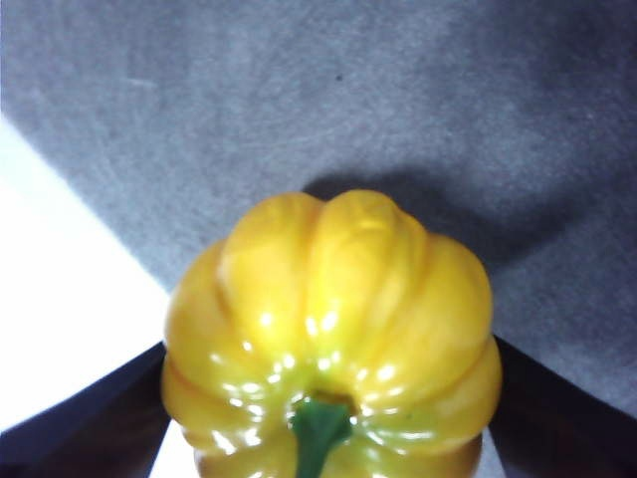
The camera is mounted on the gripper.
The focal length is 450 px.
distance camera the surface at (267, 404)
3 inches
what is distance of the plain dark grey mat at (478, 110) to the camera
5 inches
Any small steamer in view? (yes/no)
no
